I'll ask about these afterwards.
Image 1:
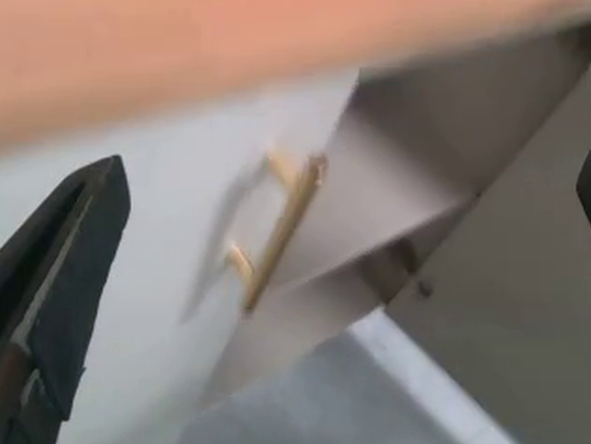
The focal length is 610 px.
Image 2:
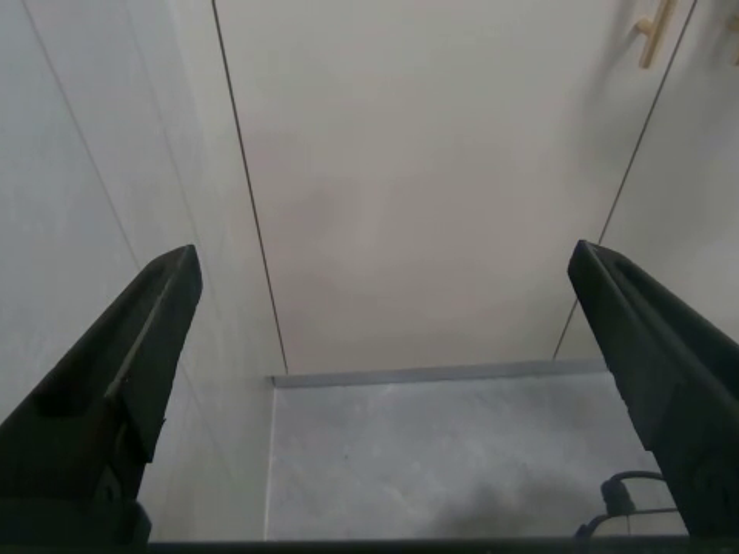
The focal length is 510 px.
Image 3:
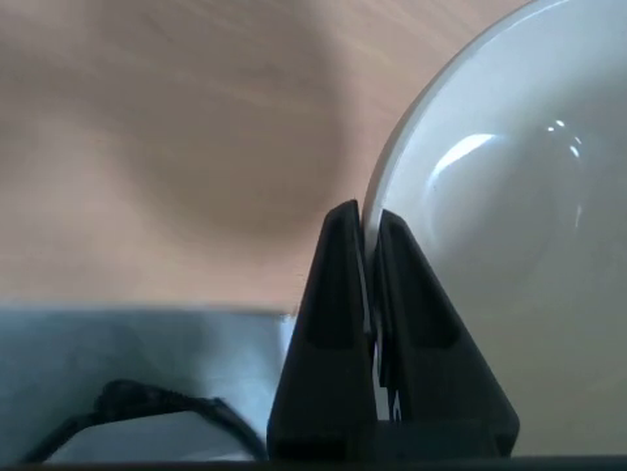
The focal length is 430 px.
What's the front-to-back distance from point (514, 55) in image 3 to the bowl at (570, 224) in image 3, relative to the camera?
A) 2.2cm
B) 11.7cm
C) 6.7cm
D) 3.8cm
D
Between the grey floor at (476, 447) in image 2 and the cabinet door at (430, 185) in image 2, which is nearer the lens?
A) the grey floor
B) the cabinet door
B
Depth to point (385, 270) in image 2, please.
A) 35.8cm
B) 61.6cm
B
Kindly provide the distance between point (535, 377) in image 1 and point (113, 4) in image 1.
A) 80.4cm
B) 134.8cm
A
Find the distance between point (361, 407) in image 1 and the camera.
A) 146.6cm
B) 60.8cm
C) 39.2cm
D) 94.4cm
D
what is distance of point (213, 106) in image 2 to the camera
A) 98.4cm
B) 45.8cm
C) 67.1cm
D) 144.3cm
B
